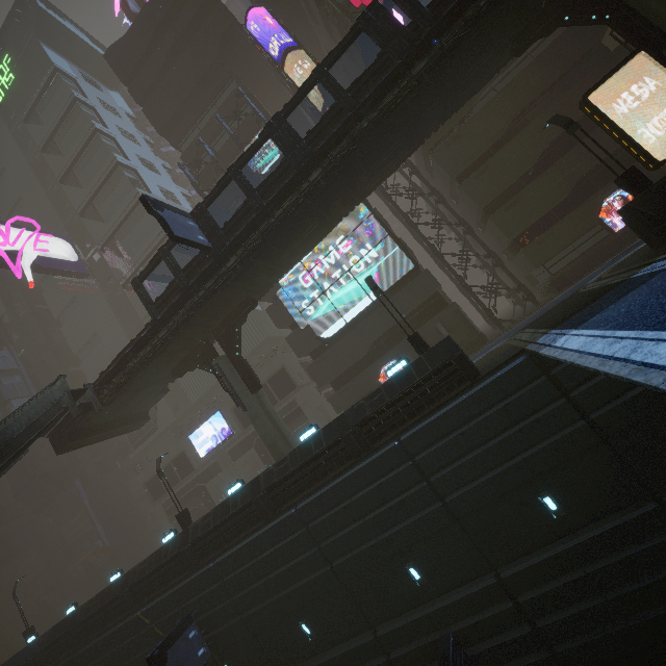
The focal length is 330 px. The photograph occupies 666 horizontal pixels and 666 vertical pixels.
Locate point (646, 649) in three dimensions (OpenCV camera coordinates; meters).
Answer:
(10.45, 10.55, 11.09)

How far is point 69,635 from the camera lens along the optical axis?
2169 cm

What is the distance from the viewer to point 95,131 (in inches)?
1631

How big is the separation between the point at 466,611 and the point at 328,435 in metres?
8.45

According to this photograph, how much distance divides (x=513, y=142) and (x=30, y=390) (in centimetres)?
6137

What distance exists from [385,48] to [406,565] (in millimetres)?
21730

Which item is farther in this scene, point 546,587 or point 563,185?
point 563,185

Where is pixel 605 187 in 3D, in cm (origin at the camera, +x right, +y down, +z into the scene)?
(1623, -866, 1986)

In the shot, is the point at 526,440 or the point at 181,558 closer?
the point at 526,440

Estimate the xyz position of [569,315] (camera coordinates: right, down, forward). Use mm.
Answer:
(8609, -624, 12109)

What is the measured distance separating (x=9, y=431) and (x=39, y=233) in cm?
3384

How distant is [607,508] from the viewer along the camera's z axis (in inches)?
449

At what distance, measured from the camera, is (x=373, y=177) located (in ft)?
59.1

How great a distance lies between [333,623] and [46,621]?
53906mm

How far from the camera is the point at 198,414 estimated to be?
39.9m

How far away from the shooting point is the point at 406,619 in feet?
44.9

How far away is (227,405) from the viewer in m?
34.8

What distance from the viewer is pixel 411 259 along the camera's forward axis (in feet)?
77.0

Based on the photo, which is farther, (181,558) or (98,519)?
(98,519)

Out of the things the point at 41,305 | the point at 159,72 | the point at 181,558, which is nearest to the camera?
the point at 181,558

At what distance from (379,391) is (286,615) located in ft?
38.0

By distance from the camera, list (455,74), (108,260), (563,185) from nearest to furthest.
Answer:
1. (455,74)
2. (563,185)
3. (108,260)

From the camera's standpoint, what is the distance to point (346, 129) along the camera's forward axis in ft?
48.5
